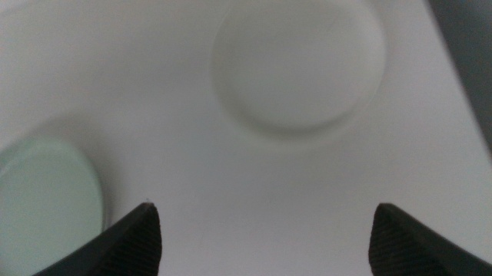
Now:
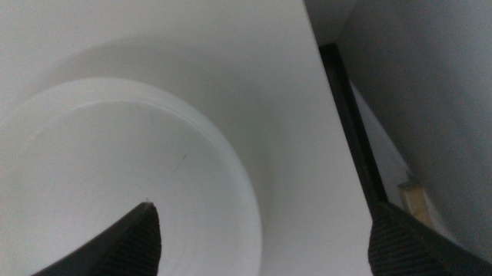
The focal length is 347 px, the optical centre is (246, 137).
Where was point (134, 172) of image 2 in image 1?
[299, 50]
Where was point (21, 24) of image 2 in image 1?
out of view
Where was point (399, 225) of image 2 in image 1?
on the gripper
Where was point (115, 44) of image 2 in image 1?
out of view
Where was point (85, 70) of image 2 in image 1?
out of view
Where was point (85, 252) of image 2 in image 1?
on the gripper
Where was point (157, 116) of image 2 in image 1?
[313, 19]
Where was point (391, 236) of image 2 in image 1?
on the gripper
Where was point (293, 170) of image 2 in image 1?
[395, 42]
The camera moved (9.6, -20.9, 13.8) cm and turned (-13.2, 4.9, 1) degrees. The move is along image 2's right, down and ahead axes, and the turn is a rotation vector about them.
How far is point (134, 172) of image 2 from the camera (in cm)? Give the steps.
In image 1: (299, 50)
Lens distortion: small
With the camera's turn undone = (299, 50) rotated by (13.2, -4.9, -1) degrees = (270, -41)
Disparity in y = -41 - 172 = -213 px
Pixels from centre = -41 - 137 = -178 px
Depth = (focal length · move down - pixels from centre · move ahead) / disparity = (347 · (-20.9) - (-178) · 13.8) / (-213) = (-7252.3 - (-2456.4)) / (-213) = -4795.9 / (-213) = 22.5 cm
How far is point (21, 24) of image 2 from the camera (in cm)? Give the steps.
In image 1: out of view, so can't triangulate
Depth by eye ≈ 23.3 cm
